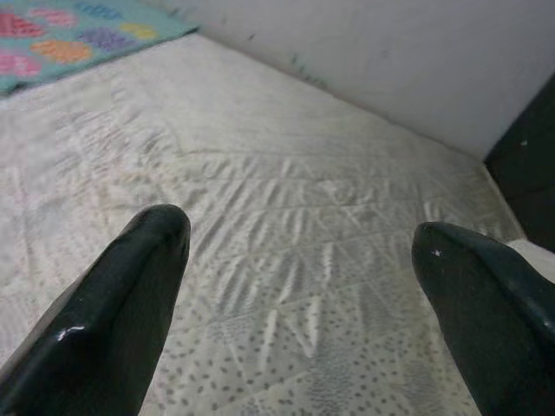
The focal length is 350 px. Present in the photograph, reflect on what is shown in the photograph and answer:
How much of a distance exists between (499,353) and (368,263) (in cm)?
62.5

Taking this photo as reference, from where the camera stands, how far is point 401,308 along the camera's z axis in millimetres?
616

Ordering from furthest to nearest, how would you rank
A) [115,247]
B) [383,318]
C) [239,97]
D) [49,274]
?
[239,97], [383,318], [49,274], [115,247]

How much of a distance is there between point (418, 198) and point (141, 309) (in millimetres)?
971

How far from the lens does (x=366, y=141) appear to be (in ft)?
3.675

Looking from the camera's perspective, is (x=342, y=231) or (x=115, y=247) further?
(x=342, y=231)

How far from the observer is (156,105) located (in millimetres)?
838

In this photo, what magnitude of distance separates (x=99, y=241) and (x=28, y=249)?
0.270 feet

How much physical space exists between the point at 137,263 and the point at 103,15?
133.4cm

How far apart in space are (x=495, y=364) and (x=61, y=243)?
20.88 inches

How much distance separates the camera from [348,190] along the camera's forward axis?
2.802 ft

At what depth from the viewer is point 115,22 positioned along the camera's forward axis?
110.8 cm

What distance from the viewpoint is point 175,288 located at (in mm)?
92

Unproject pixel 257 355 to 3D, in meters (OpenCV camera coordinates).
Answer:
(-0.031, 0.189, 0.453)

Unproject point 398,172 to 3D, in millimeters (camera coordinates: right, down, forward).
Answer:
(343, -106, 1034)

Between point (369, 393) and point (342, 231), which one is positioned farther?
point (342, 231)

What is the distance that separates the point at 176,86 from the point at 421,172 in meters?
0.762

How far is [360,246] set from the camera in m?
0.704

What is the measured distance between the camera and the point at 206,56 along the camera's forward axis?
3.911ft

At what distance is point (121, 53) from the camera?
0.976 meters

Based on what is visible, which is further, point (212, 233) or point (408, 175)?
point (408, 175)

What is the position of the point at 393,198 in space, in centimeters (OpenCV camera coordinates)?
(28.8, -2.6, 90.9)

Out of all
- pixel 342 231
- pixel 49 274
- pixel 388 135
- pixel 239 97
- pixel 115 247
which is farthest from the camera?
pixel 388 135
